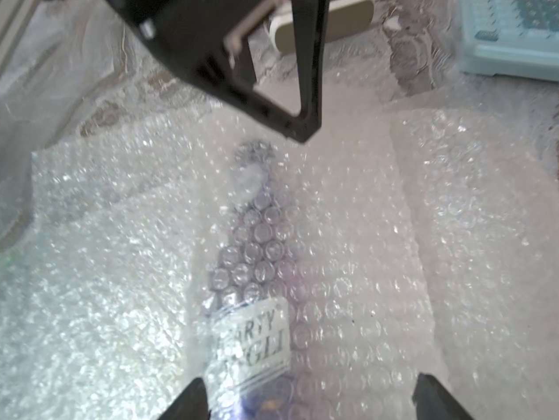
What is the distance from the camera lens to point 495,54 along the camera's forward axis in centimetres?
22.6

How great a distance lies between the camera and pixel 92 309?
7.97 inches

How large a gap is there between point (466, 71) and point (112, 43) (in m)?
0.349

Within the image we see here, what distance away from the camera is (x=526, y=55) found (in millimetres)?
217

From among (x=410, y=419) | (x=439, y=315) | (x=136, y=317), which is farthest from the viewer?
(x=136, y=317)

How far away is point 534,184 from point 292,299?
186mm

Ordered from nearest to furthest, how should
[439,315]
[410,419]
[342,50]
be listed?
[410,419]
[439,315]
[342,50]

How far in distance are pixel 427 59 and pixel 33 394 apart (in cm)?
36.6

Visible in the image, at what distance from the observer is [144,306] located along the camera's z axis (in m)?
0.197

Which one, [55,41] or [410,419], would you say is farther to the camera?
[55,41]

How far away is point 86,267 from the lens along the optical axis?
0.713ft

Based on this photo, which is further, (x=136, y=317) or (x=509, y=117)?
(x=509, y=117)

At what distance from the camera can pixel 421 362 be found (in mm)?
154

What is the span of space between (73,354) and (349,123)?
0.781 ft

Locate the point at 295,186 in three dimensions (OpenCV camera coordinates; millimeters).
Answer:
(13, -16, 221)

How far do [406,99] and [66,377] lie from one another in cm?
29.9

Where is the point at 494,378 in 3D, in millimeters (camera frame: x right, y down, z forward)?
(117, 85, 144)

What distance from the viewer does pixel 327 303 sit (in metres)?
0.178

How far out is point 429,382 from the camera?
3.14 inches

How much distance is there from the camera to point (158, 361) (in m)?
0.180

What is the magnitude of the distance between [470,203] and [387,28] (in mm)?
192

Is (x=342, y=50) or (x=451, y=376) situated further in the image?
(x=342, y=50)

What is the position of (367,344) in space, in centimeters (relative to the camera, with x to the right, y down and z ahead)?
(5.1, 7.3, 16.3)
